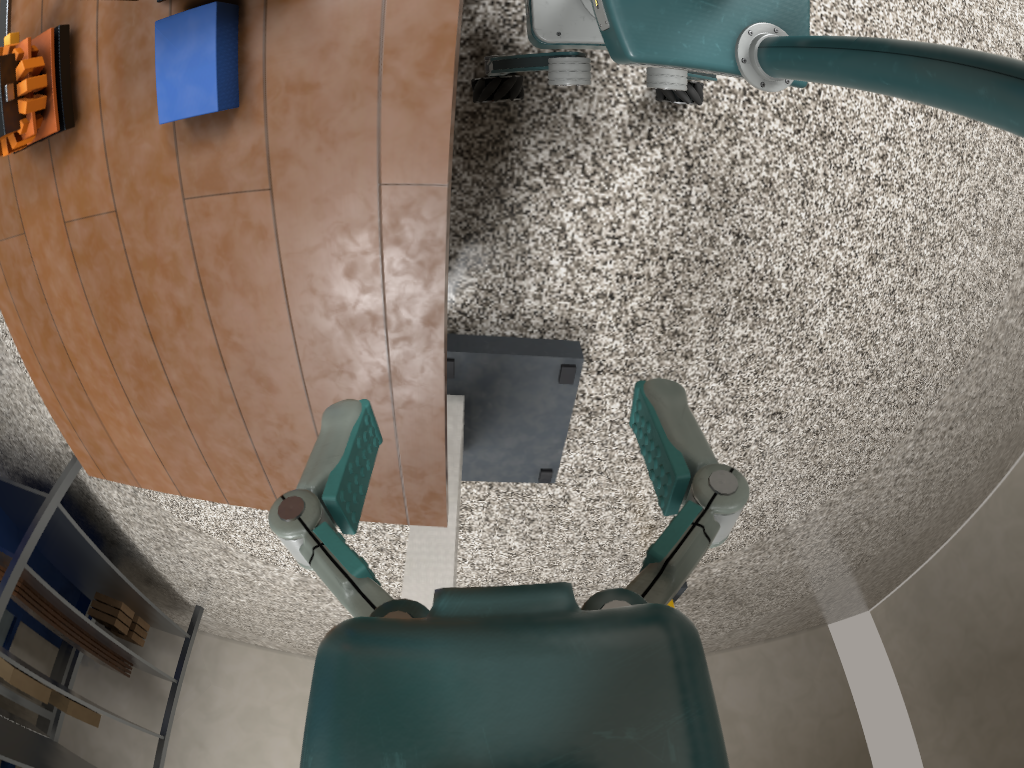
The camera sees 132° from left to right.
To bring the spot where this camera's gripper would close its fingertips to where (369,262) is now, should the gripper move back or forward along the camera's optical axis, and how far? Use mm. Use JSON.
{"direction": "forward", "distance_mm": 401}

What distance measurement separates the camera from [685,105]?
3.560 feet

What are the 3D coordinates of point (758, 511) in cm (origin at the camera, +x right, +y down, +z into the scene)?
(153.3, 79.3, 240.1)

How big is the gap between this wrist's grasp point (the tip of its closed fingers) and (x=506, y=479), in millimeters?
1741

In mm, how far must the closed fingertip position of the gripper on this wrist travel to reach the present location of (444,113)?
427

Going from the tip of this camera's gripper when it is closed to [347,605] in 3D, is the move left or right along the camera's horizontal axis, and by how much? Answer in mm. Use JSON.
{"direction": "left", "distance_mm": 28}

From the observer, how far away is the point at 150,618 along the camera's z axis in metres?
2.794

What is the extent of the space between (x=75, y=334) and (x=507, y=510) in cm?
199.4

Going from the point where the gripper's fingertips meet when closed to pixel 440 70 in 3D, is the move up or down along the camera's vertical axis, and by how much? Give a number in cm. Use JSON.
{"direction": "up", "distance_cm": 33.8}

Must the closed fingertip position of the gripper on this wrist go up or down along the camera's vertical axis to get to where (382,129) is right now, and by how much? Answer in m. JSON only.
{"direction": "up", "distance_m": 0.288}

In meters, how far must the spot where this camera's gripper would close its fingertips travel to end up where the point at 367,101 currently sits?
0.449

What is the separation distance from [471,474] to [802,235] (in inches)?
63.18

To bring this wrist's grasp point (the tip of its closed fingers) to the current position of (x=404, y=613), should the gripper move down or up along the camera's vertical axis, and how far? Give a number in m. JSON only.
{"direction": "down", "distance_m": 0.031}

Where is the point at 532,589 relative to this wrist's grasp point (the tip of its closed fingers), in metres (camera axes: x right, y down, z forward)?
(0.006, 0.024, -0.058)

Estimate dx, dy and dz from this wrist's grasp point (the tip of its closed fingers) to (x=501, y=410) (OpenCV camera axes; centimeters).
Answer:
(-3.5, 8.7, 146.1)

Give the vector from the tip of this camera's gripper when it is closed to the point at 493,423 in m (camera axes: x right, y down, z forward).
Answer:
(-0.065, 0.137, 1.499)

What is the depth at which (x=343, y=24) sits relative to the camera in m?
0.341

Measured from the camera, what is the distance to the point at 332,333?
22.87 inches

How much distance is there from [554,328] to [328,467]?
149.9 centimetres

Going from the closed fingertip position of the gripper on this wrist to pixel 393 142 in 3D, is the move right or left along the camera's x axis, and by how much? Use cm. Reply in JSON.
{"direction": "left", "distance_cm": 12.9}
